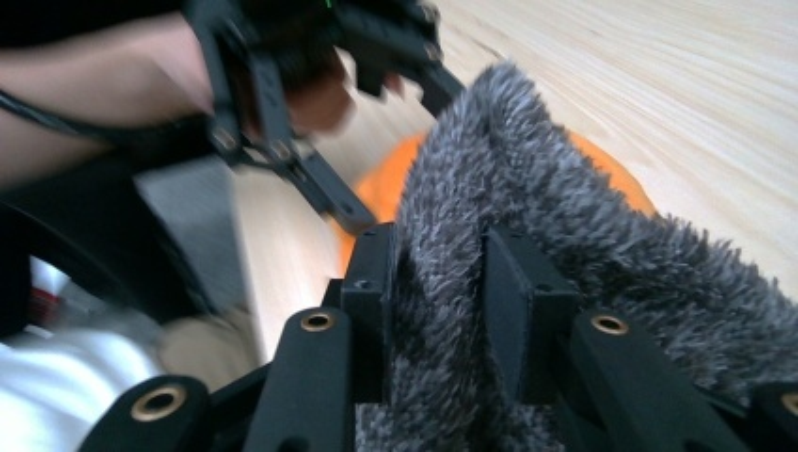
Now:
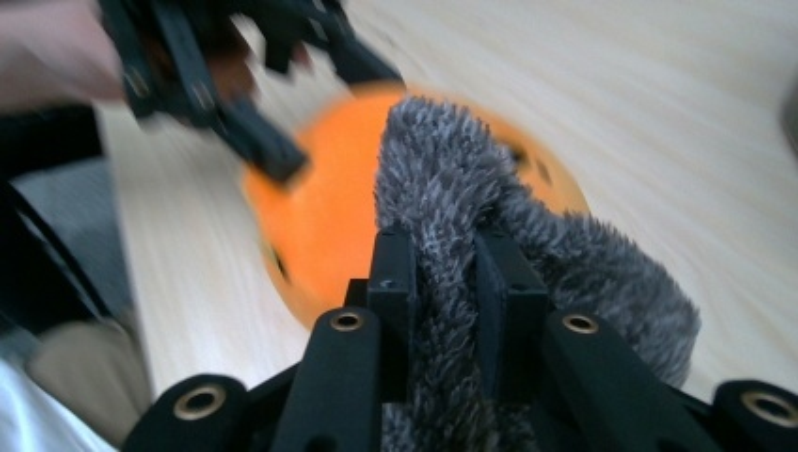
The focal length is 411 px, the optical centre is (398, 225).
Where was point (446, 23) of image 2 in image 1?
[554, 31]
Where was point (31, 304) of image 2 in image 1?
[154, 296]
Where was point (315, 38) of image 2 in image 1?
moved
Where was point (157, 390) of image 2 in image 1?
hidden
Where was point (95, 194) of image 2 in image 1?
[198, 194]
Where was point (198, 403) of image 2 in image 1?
on the gripper
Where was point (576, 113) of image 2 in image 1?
[713, 128]
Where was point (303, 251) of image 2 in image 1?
hidden
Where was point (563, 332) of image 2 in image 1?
on the gripper
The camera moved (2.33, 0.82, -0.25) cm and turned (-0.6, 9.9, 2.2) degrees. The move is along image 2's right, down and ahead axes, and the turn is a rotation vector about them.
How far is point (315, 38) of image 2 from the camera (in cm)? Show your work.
Same point in image 1: it moved, so can't triangulate
Estimated depth ≈ 19.5 cm
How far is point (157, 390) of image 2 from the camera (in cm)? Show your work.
Same point in image 1: hidden, so can't triangulate
Estimated depth ≈ 19.9 cm
